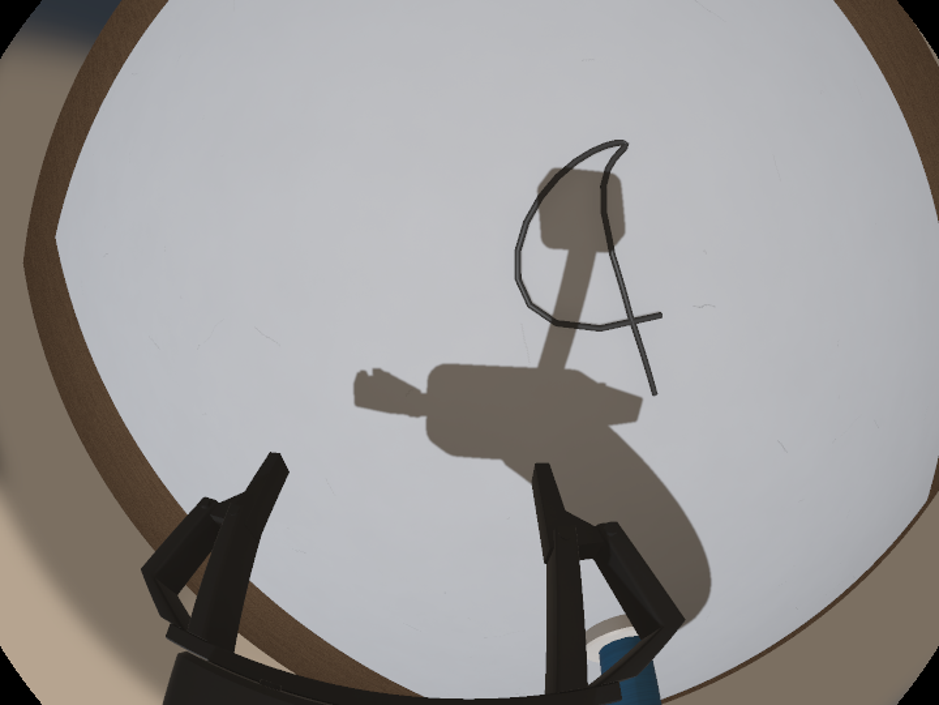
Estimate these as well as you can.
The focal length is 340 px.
Input: Does the extended centerline of the gripper come within 3.2 cm of the spot at (536, 385)?
Output: No
Input: Verify: TCP axis passes within 3 cm of the spot at (329, 402).
Output: No
Input: tcp to the spot at (536, 385) along the approach axis, how far
No need to be exact.
Output: 8 cm
Input: Along the viewing direction, how far away is the spot at (398, 404)? No need to be exact.
Output: 21 cm
Input: What is the depth value of the spot at (329, 402)? No need to be exact.
Output: 22 cm
